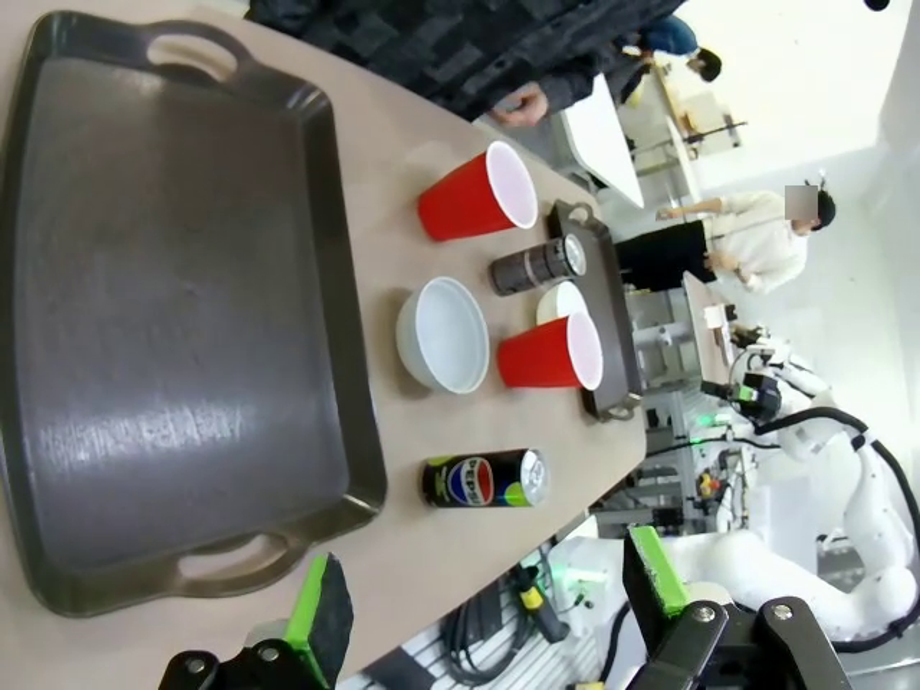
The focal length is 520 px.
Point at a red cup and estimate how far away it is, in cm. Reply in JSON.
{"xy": [545, 355], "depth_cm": 65.1}
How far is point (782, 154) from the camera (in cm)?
359.0
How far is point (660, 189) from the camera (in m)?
4.14
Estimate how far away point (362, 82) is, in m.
0.56
